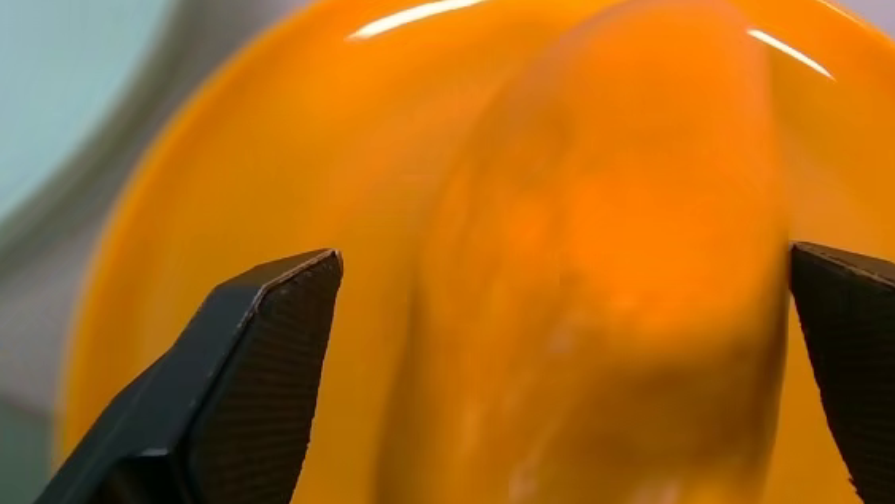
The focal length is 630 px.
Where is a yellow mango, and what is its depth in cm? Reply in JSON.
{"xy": [577, 444], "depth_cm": 7.5}
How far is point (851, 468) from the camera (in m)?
0.077
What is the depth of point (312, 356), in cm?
8.2
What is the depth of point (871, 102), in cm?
14.5
